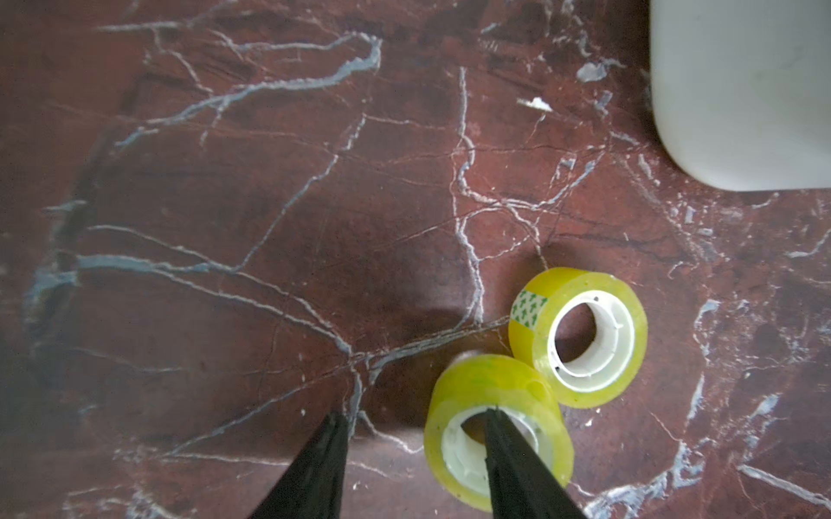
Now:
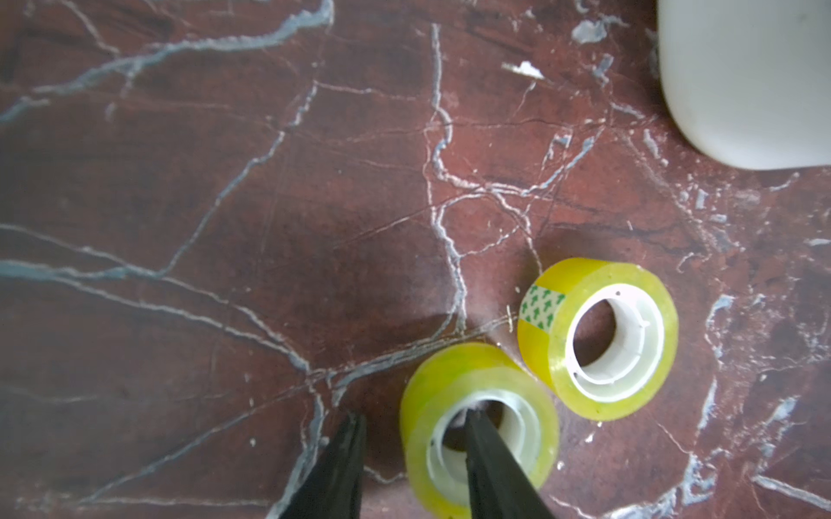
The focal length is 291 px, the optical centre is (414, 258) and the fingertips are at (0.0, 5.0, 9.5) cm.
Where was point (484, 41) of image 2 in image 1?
[503, 81]
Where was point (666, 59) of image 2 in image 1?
[656, 97]
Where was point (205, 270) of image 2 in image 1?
[271, 267]
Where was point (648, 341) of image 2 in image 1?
[621, 340]
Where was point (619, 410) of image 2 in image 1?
[595, 400]
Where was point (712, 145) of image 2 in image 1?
[696, 169]
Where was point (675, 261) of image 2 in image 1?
[666, 269]
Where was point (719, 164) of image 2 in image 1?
[704, 185]
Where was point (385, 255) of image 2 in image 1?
[416, 257]
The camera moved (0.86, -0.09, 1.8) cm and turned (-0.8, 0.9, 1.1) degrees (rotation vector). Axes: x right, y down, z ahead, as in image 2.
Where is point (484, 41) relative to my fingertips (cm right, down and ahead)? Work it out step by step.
Same point in image 1: (503, 81)
Lens distortion: small
With the camera's turn undone = (503, 81) rotated by (0.8, -0.9, -1.1) degrees = (495, 75)
Disparity in y = 75 - 41 = 34 px
Pixels from centre = 75 - 258 = -183 px
Depth = (focal length * move down - pixels from centre * move ahead) / disparity = (291 * (-0.09) - (-183) * 1.8) / 34 = (-26.19 - (-329.4)) / 34 = 303.21 / 34 = 8.9 cm
Right of the camera ~ 2.1 cm
Down from the camera ~ -6.2 cm
Offset = (right, down, depth) - fingertips = (2.1, -6.2, 8.9) - (0.0, 5.0, 9.5) = (2.1, -11.2, -0.6) cm
Would closing now pinch that exact spot? no
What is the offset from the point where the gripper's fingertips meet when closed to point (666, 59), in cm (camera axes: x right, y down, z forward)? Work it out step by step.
Same point in image 1: (656, 97)
Lens distortion: small
With the camera's turn undone = (656, 97) rotated by (0.8, -0.9, -1.1) degrees = (647, 89)
Disparity in y = 89 - 59 = 30 px
Pixels from centre = 89 - 258 = -169 px
Depth = (focal length * move down - pixels from centre * move ahead) / disparity = (291 * (-0.09) - (-169) * 1.8) / 30 = (-26.19 - (-304.2)) / 30 = 278.01 / 30 = 9.3 cm
Right of the camera ~ 8.0 cm
Down from the camera ~ -6.0 cm
Offset = (right, down, depth) - fingertips = (8.0, -6.0, 9.3) - (0.0, 5.0, 9.5) = (8.0, -11.0, -0.2) cm
Would closing now pinch that exact spot? no
